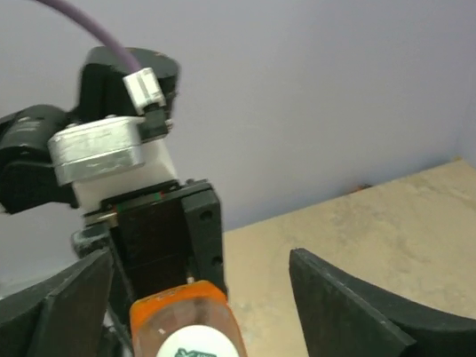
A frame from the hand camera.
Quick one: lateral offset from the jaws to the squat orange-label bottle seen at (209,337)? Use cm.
right: 0.3
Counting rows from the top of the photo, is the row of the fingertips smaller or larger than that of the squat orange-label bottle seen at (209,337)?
smaller
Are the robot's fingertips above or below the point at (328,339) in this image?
above
